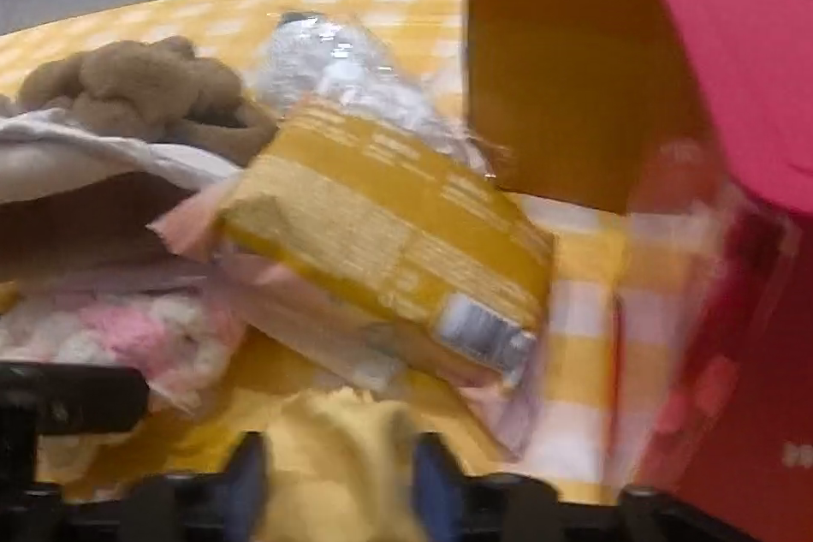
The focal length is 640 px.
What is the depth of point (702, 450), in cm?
11.3
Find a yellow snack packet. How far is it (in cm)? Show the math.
Location: (383, 238)
Edge pixels: (247, 170), (545, 318)
Size in the image = sqrt((545 - 247)^2 + (318 - 170)^2) = 333 px
Physical size: about 10.0 cm
Depth = focal length * physical size / size in the image = 640 * 10.0 / 333 = 19.2 cm
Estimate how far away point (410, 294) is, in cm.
17.8
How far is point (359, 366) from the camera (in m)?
0.200
